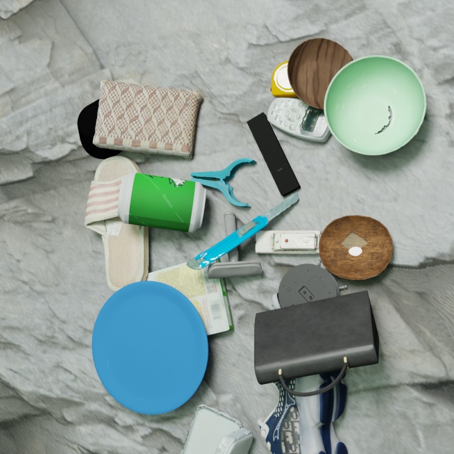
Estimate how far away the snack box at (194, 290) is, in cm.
100.7
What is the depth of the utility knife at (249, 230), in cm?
94.6
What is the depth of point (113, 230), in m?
1.021
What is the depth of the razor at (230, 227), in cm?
97.4
